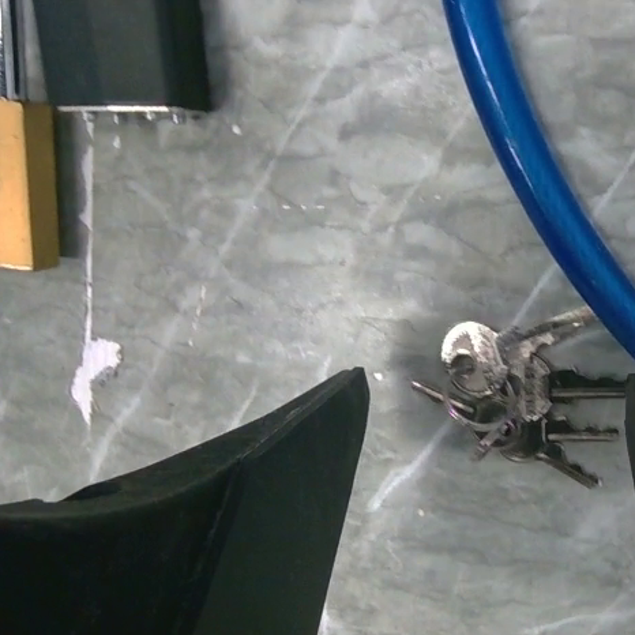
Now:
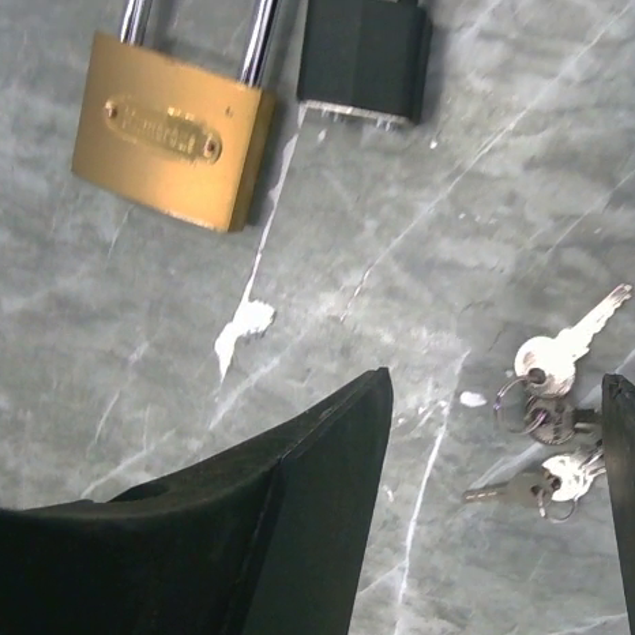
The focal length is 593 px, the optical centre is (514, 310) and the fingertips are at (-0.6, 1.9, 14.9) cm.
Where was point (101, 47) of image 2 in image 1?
out of view
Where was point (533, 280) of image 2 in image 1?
[379, 266]
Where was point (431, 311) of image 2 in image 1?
[280, 320]
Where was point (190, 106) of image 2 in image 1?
out of view
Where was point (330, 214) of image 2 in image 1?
[149, 230]
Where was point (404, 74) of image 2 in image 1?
[163, 57]
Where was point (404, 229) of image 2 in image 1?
[229, 233]
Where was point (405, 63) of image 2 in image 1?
[161, 44]
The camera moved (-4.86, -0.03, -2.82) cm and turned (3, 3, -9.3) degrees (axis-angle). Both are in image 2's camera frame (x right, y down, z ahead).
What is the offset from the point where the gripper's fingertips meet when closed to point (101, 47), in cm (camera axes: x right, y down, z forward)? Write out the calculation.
Match in image 1: out of view, so can't triangulate
Depth ≈ 17.6 cm
Right of the camera ≈ -12.4 cm
Down from the camera ≈ -7.9 cm
Offset = (right, down, depth) - fingertips = (-12.4, -7.9, 17.6) - (-0.6, 1.9, 14.9) = (-11.8, -9.8, 2.7) cm
Between the fingers? no
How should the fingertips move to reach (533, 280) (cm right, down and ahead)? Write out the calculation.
Match in image 1: (379, 266)
Lens distortion: small
Corrected for the turn = (379, 266) rotated by (-3, -3, 9.3) degrees = (353, 273)
Disparity in x = 353 - 533 = -180 px
Pixels from centre = 353 - 514 = -161 px
Depth = (focal length · move right - pixels from centre · move ahead) / disparity = (593 · (-4.86) - (-161) · (-2.82)) / (-180) = (-2881.98 - 454.02) / (-180) = -3336 / (-180) = 18.5 cm
Right of the camera = (x - centre x) · depth / focal length = (533 - 514) · 18.5 / 593 = 0.6 cm
Down from the camera = (y - centre y) · depth / focal length = (280 - 310) · 18.5 / 593 = -0.9 cm
Offset = (right, down, depth) - fingertips = (0.6, -0.9, 18.5) - (-0.6, 1.9, 14.9) = (1.2, -2.8, 3.6) cm
Between the fingers? no
